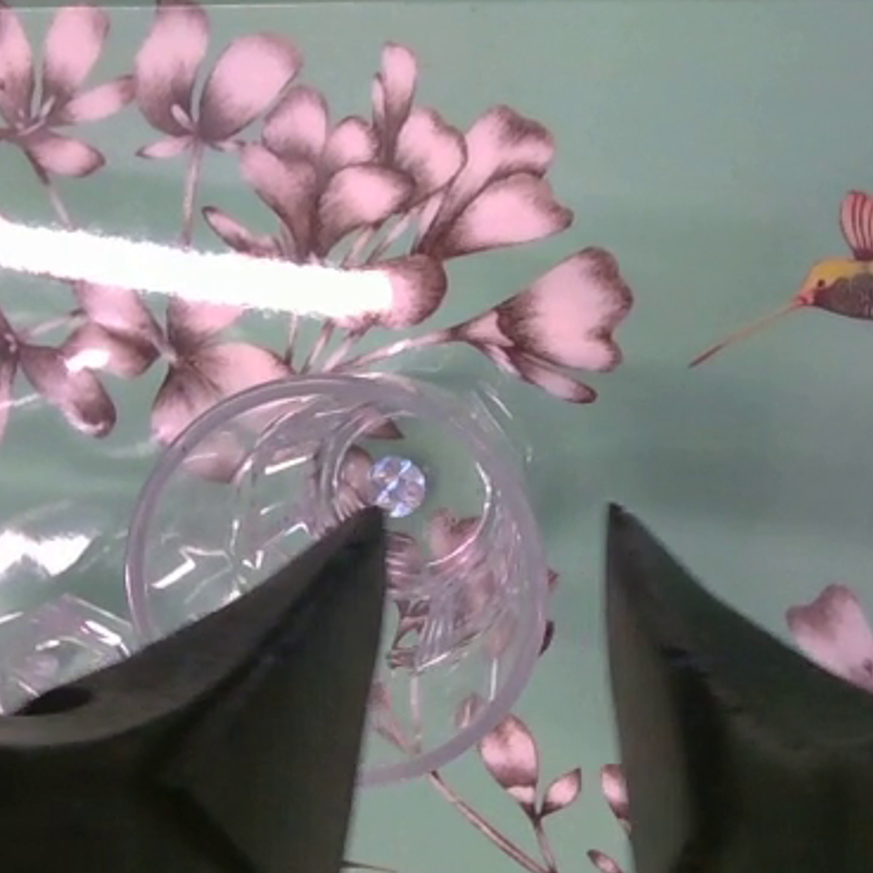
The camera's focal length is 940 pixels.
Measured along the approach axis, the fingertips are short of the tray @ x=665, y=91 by 9 centimeters.
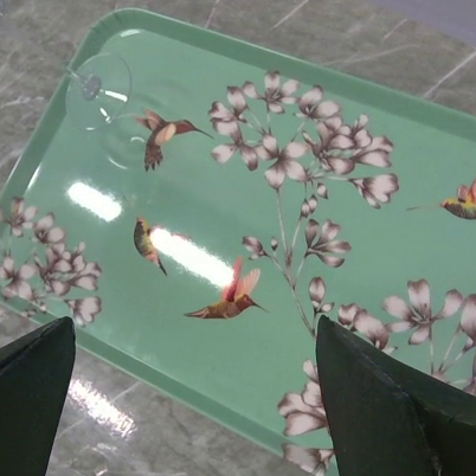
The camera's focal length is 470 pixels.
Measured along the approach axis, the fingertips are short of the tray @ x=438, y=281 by 15 centimeters.
